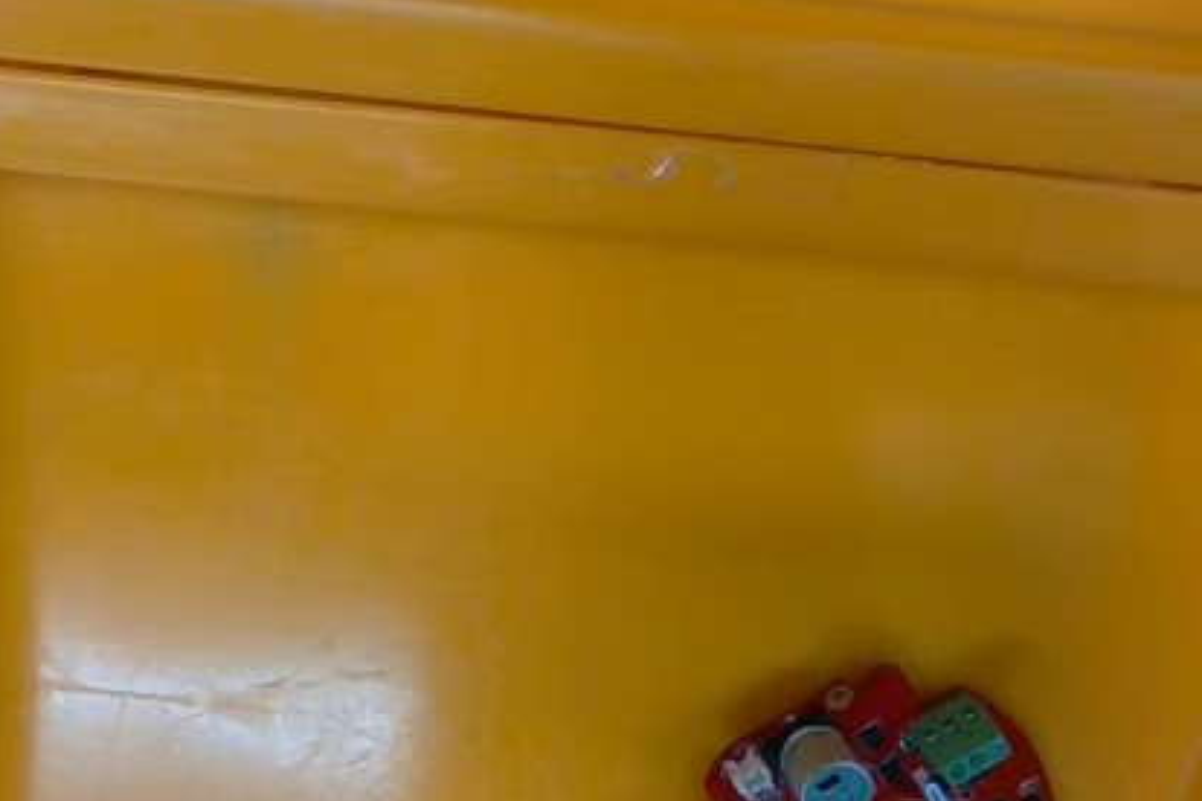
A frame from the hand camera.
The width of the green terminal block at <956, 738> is 17 millimetres.
